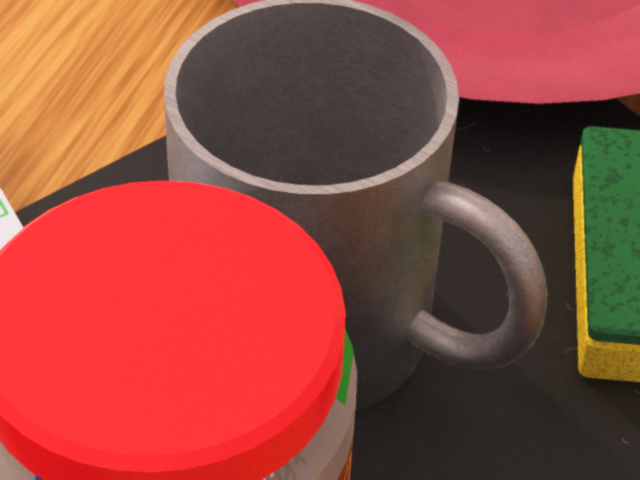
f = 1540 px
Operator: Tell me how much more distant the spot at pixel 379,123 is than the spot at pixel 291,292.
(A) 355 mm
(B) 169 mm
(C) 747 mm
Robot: B
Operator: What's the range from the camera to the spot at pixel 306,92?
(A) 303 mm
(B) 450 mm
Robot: B
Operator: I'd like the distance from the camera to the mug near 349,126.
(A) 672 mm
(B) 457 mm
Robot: B
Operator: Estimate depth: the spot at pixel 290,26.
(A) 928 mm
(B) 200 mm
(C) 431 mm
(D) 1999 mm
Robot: C
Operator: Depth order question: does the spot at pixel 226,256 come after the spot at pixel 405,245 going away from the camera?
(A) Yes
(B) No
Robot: B
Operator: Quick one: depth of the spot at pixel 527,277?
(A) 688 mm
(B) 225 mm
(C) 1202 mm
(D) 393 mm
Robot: D
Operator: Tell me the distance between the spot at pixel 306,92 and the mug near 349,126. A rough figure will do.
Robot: 17 mm
